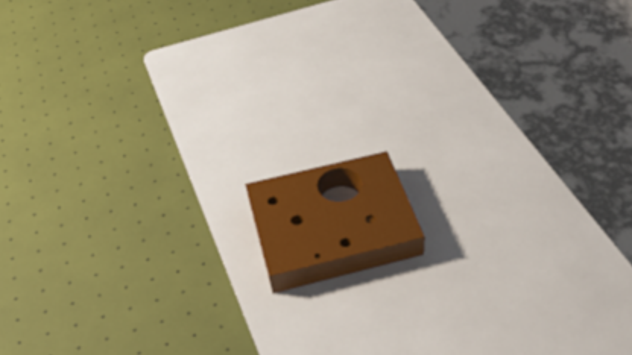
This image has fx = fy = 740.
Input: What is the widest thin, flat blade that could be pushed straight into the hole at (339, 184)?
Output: 0.042 m
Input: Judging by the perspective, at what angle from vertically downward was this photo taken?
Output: 42 deg
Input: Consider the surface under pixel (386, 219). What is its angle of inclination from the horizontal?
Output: 0 deg
